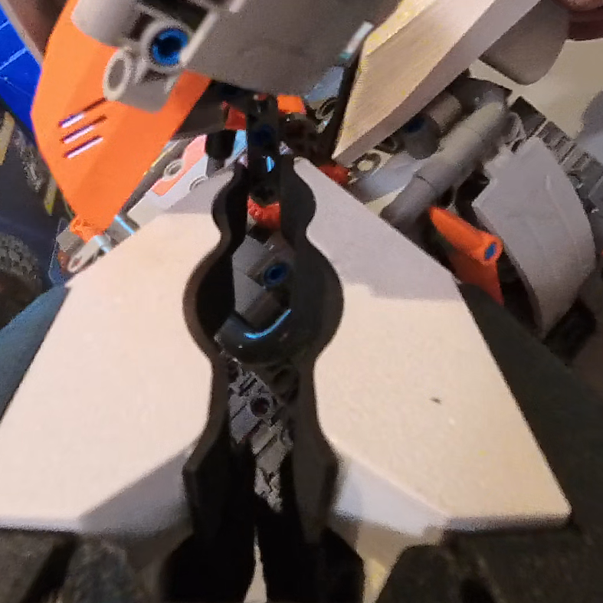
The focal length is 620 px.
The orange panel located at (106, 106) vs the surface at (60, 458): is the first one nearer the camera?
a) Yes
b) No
b
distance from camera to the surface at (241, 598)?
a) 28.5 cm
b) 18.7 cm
b
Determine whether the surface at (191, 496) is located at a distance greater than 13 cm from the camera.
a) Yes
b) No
b
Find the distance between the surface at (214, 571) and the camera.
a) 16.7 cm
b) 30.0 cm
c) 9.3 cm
a
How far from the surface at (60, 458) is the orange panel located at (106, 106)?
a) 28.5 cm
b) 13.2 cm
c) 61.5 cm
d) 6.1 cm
d
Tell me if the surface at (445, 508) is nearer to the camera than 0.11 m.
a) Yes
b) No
a
